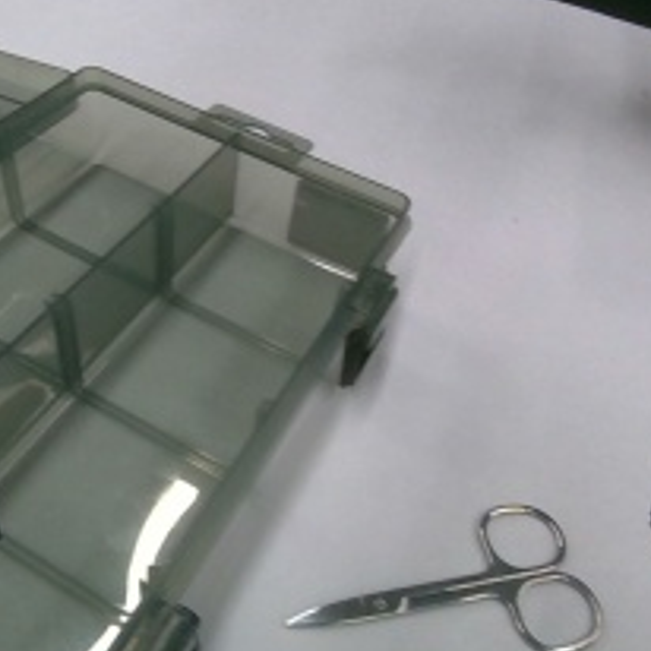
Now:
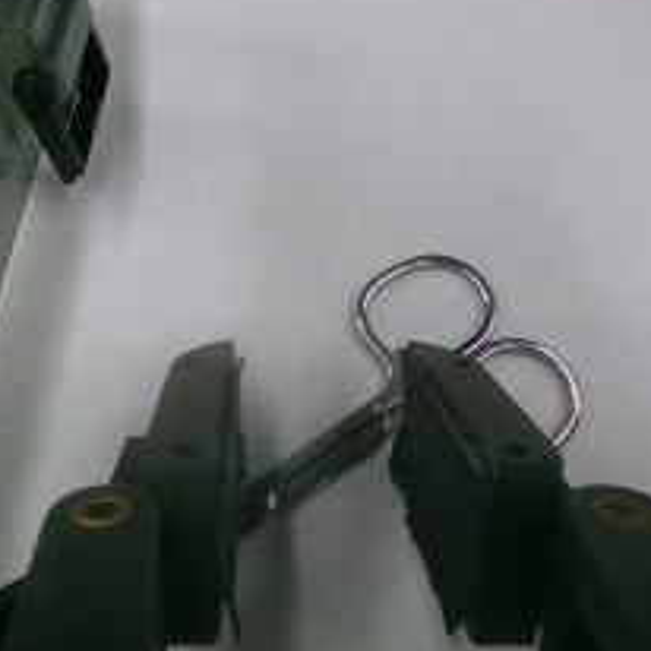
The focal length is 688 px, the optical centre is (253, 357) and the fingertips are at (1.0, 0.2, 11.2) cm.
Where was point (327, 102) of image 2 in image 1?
[498, 395]
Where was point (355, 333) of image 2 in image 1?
[477, 535]
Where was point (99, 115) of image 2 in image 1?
[370, 357]
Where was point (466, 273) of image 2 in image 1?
[551, 525]
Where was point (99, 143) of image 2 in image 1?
[364, 372]
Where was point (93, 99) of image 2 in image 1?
[372, 349]
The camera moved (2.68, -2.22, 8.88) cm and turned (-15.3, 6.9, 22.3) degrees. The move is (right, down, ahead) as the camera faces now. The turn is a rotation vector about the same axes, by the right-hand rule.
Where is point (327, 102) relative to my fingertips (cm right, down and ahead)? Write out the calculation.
In image 1: (498, 395)
Lens distortion: small
Corrected for the turn = (498, 395) rotated by (15.3, -6.9, -22.3) degrees = (377, 134)
Shift in x = 377 - 327 = 50 px
Pixels from centre = 377 - 253 = 124 px
Depth = (focal length * move right - pixels from centre * move ahead) / shift = (688 * 2.68 - 124 * 8.88) / 50 = (1843.84 - 1101.12) / 50 = 742.72 / 50 = 14.9 cm
Right of the camera = (x - centre x) * depth / focal length = (327 - 253) * 14.9 / 688 = 1.6 cm
Down from the camera = (y - centre y) * depth / focal length = (102 - 357) * 14.9 / 688 = -5.5 cm
Offset = (right, down, depth) - fingertips = (1.6, -5.5, 14.9) - (1.0, 0.2, 11.2) = (0.6, -5.7, 3.7) cm
Would the fingertips close on that exact spot? no
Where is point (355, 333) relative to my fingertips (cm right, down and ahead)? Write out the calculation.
In image 1: (477, 535)
Lens distortion: small
Corrected for the turn = (477, 535) rotated by (15.3, -6.9, -22.3) degrees = (400, 272)
Shift in y = 272 - 333 = -61 px
Pixels from centre = 272 - 357 = -85 px
Depth = (focal length * move down - pixels from centre * move ahead) / shift = (688 * (-2.22) - (-85) * 8.88) / (-61) = (-1527.36 - (-754.8)) / (-61) = -772.56 / (-61) = 12.7 cm
Right of the camera = (x - centre x) * depth / focal length = (355 - 253) * 12.7 / 688 = 1.9 cm
Down from the camera = (y - centre y) * depth / focal length = (333 - 357) * 12.7 / 688 = -0.4 cm
Offset = (right, down, depth) - fingertips = (1.9, -0.4, 12.7) - (1.0, 0.2, 11.2) = (0.9, -0.6, 1.5) cm
Would the fingertips close on that exact spot? no
